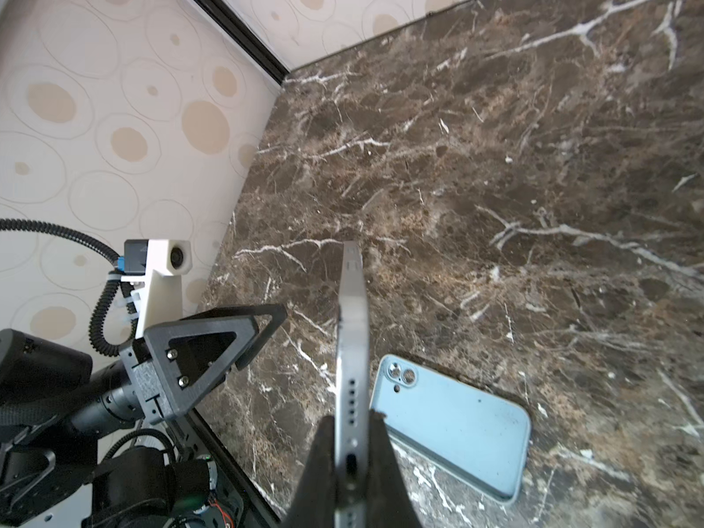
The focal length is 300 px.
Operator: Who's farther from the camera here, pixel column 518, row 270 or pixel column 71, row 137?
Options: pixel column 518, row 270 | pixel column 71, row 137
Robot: pixel column 71, row 137
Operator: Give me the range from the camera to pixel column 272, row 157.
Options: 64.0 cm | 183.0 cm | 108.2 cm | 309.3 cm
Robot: 64.0 cm
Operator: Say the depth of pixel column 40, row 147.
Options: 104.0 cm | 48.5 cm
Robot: 48.5 cm
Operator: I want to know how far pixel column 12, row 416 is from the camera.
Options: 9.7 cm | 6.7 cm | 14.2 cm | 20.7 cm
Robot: 20.7 cm
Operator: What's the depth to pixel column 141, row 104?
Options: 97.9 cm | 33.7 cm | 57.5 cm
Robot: 57.5 cm
